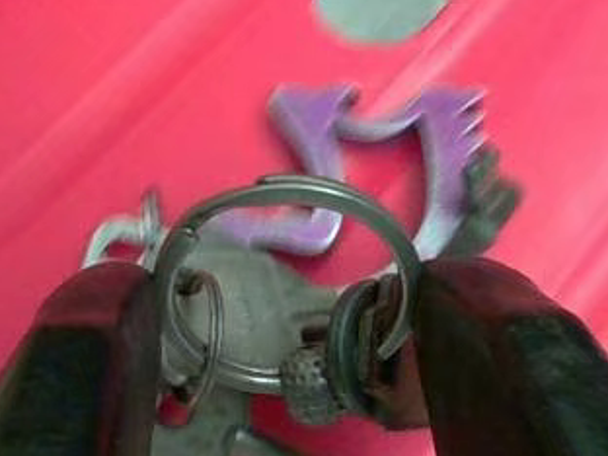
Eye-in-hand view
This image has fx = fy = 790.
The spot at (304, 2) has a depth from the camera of 162 mm.
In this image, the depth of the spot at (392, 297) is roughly 113 mm.
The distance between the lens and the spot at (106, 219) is 142 mm.
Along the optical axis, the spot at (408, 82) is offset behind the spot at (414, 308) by 49 mm.
